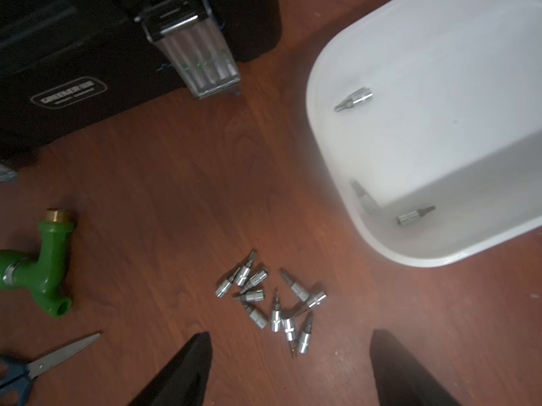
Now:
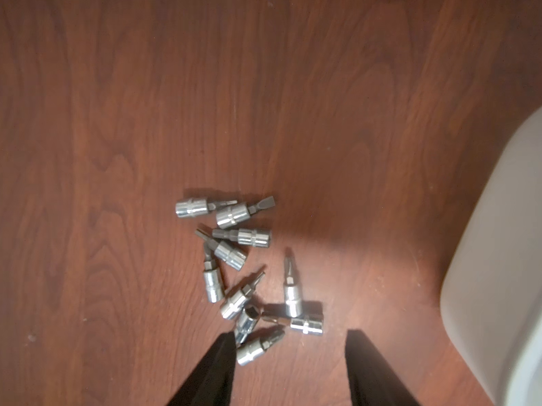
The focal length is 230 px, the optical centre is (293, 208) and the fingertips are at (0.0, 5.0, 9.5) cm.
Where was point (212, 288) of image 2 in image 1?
[258, 320]
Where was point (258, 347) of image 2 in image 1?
[305, 334]
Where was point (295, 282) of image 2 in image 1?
[293, 281]
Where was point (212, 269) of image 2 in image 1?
[252, 310]
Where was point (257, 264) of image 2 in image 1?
[271, 289]
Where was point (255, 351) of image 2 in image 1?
[305, 338]
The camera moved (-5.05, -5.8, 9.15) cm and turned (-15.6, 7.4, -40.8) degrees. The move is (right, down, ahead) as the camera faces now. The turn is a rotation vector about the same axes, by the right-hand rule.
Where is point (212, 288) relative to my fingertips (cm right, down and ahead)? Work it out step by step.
Same point in image 1: (258, 320)
Lens distortion: small
Corrected for the turn = (258, 320) rotated by (15.6, -7.4, 40.8) degrees = (190, 201)
Disparity in y = 201 - 288 = -87 px
Pixels from centre = 201 - 208 = -7 px
Depth = (focal length * move down - pixels from centre * move ahead) / disparity = (230 * (-5.8) - (-7) * 9.15) / (-87) = (-1334 - (-64.05)) / (-87) = -1269.95 / (-87) = 14.6 cm
Right of the camera: about -5.1 cm
Down from the camera: about 4.7 cm
From the fingertips = (right, down, depth) - fingertips = (-5.1, 4.7, 14.6) - (0.0, 5.0, 9.5) = (-5.1, -0.3, 5.1) cm
If I closed now, would that point be between the fingertips? no
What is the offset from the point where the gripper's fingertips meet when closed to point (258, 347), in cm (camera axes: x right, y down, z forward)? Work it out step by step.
Same point in image 1: (305, 334)
Lens distortion: small
Corrected for the turn = (305, 334) rotated by (15.6, -7.4, 40.8) degrees = (219, 238)
Disparity in y = 238 - 347 = -109 px
Pixels from centre = 238 - 208 = 30 px
Depth = (focal length * move down - pixels from centre * move ahead) / disparity = (230 * (-5.8) - 30 * 9.15) / (-109) = (-1334 - 274.5) / (-109) = -1608.5 / (-109) = 14.8 cm
Right of the camera: about -2.2 cm
Down from the camera: about 8.4 cm
From the fingertips = (right, down, depth) - fingertips = (-2.2, 8.4, 14.8) - (0.0, 5.0, 9.5) = (-2.2, 3.4, 5.3) cm
If I closed now, would that point be between the fingertips? no
